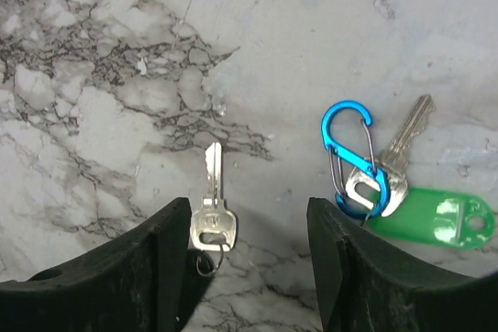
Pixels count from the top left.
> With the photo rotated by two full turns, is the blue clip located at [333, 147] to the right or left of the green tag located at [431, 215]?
left
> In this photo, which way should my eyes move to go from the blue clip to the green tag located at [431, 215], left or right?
right
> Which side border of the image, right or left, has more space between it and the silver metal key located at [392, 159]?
left
